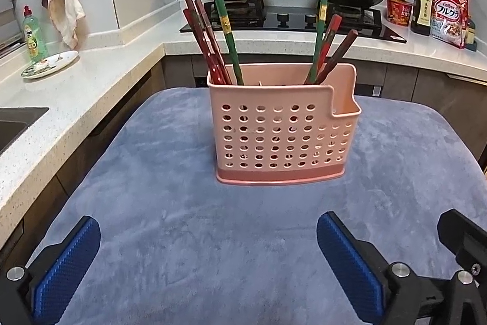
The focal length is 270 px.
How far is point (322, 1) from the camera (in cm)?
25.9
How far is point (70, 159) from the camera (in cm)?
42.6
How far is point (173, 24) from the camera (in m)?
0.951
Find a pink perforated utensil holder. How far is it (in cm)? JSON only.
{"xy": [281, 124], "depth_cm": 29.2}
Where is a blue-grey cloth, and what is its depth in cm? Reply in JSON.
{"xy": [184, 246], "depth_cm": 28.2}
